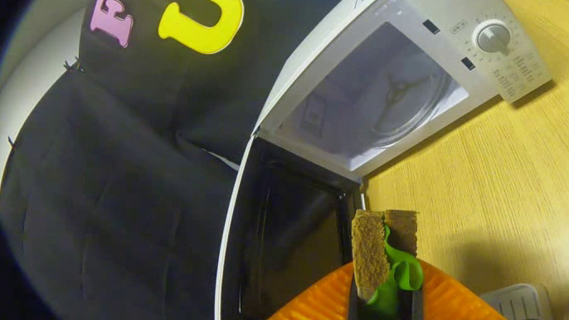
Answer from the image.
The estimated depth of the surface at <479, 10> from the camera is 17.5 centimeters.
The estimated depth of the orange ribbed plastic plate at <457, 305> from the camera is 7.5 centimeters.
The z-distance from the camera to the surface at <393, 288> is 9.9 centimeters.
